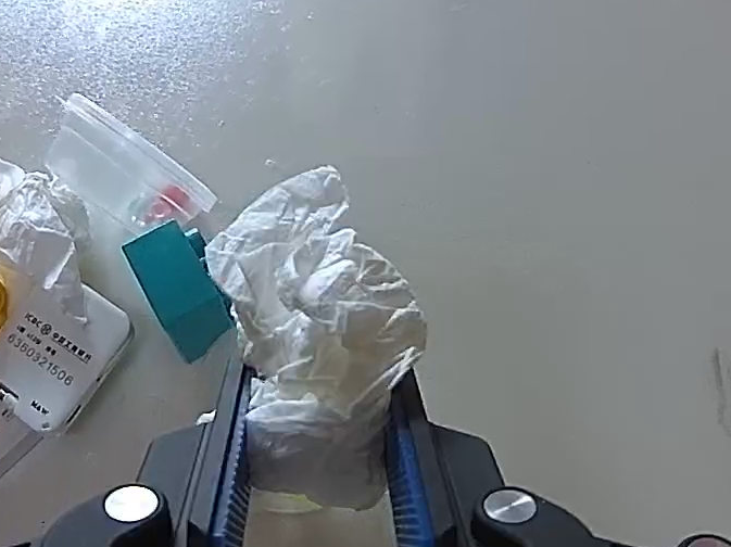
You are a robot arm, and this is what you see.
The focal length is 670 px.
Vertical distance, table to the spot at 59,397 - 0.7 inches
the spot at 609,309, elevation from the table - 0.0 inches
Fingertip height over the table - 2.8 inches
